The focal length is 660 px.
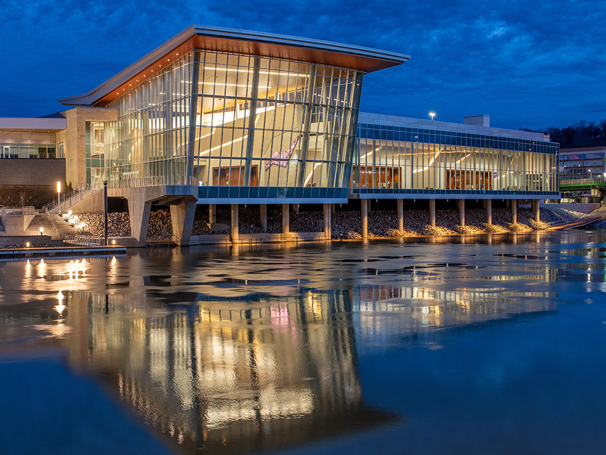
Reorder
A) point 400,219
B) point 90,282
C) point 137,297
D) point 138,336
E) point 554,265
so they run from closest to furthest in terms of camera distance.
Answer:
point 138,336
point 137,297
point 90,282
point 554,265
point 400,219

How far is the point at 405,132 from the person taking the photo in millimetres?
68741

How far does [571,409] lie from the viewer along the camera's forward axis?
923 centimetres

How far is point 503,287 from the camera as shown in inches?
888

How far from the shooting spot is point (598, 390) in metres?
10.1

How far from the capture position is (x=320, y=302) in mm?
18984

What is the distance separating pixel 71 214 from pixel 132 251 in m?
14.1

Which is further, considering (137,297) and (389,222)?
(389,222)

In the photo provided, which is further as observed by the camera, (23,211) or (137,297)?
(23,211)

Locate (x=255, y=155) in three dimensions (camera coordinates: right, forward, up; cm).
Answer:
(-361, 4927, 542)

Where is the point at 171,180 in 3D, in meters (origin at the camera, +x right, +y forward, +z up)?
(-9.68, 48.04, 3.46)

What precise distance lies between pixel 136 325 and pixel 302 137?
122 feet

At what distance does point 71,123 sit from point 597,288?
51.3m

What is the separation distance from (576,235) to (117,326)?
57709 millimetres

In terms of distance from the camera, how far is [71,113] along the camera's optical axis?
60504 mm

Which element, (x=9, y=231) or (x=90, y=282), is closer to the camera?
(x=90, y=282)

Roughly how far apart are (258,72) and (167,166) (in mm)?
9671

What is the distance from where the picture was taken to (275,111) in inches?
1927

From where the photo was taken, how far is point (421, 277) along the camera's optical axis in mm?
25871

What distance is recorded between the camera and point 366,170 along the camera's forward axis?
215 ft

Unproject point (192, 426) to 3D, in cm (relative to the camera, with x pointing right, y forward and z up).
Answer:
(-142, 843, -256)

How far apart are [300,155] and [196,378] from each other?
41803 millimetres

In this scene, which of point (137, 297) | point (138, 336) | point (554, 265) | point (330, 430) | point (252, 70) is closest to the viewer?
point (330, 430)
